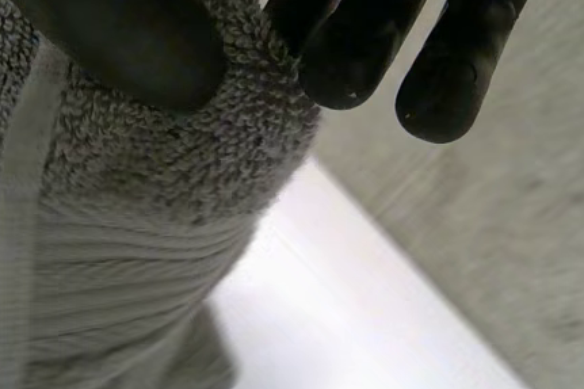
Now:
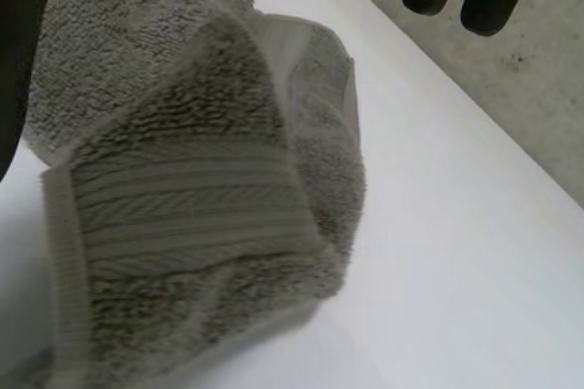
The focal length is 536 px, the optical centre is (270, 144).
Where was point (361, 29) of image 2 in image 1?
[356, 277]
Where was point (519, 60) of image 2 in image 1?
[573, 324]
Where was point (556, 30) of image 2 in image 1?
out of view
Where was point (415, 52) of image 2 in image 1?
[430, 301]
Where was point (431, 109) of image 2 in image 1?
out of view
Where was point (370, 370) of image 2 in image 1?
out of view
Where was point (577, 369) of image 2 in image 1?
out of view
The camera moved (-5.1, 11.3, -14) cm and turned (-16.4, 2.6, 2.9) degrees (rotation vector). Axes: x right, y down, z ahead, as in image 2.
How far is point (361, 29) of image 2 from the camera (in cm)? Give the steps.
In image 1: (356, 277)
Lens distortion: small
With the camera's turn undone = (356, 277) rotated by (16.4, -2.6, -2.9) degrees = (332, 117)
Shift in y = 117 - 29 = 88 px
Pixels from centre = 117 - 144 = -27 px
Depth = (focal length · move down - pixels from centre · move ahead) / shift = (536 · 11.3 - (-27) · (-14)) / 88 = (6056.8 - 378) / 88 = 5678.8 / 88 = 64.5 cm
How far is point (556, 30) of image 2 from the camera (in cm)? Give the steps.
In image 1: out of view, so can't triangulate
Depth by eye ≈ 64.8 cm
